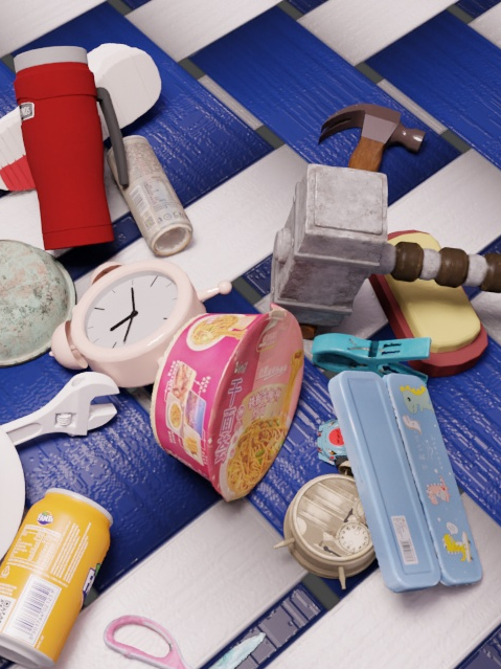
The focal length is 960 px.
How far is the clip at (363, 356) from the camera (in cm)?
97.4
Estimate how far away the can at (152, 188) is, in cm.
106.1
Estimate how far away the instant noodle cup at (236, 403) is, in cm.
89.0
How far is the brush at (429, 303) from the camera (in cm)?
101.0
